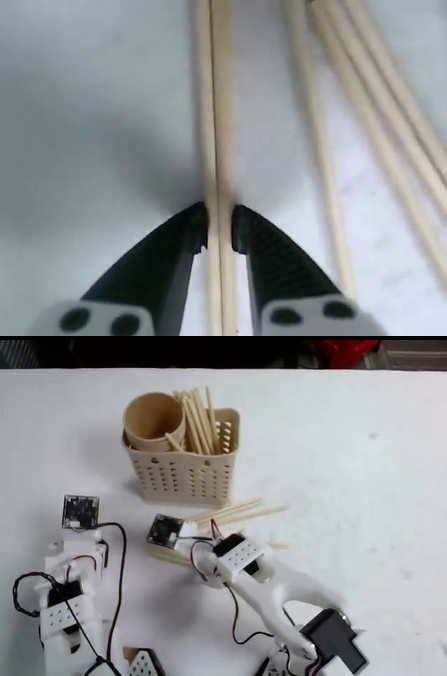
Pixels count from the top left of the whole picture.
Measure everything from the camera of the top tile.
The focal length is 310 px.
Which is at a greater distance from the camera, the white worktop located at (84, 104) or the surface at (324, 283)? The white worktop located at (84, 104).
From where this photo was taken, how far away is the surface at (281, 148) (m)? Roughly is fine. 0.14m.
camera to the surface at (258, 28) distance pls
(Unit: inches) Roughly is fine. 5in.
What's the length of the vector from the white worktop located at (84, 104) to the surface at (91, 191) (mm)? 36mm.
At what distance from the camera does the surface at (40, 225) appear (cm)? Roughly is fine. 14cm.
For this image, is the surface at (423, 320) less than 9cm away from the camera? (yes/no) No.
